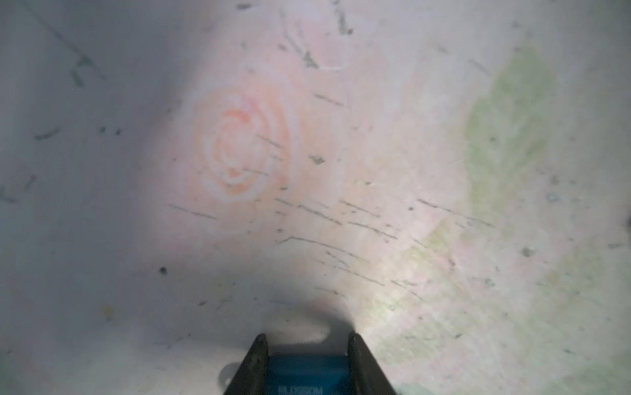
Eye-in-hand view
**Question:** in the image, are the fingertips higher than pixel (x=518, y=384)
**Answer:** yes

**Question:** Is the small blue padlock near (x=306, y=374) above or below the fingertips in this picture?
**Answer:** below

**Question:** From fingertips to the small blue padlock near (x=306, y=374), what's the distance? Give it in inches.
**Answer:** ~0.4 inches

